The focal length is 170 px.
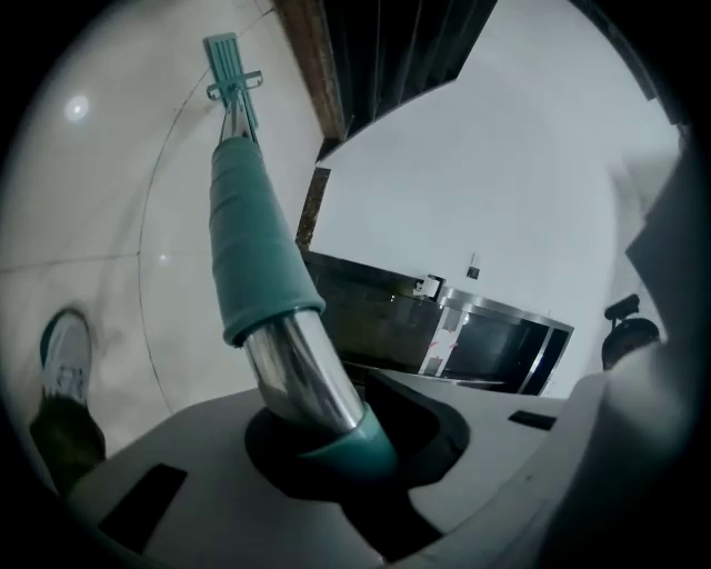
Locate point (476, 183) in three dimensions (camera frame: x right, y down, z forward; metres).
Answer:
(0.647, -0.542, 0.716)

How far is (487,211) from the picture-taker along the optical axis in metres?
0.74

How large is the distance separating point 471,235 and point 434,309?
0.45 m

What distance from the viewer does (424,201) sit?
765 mm

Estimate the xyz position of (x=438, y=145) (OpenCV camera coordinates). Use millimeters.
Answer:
(436, -743, 692)

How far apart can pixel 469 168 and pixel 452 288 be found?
673 millimetres

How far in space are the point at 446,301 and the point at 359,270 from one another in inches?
19.96

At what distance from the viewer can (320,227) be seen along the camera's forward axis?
833mm

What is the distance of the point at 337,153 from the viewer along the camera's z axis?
74.5cm

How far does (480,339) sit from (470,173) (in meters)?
0.98

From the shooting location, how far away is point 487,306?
0.84 meters

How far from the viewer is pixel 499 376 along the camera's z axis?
3.115 feet

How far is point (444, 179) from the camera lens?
73.1 centimetres

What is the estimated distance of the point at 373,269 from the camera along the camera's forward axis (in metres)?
0.87

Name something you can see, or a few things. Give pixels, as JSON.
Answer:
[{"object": "teal sleeve", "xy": [260, 250]}]
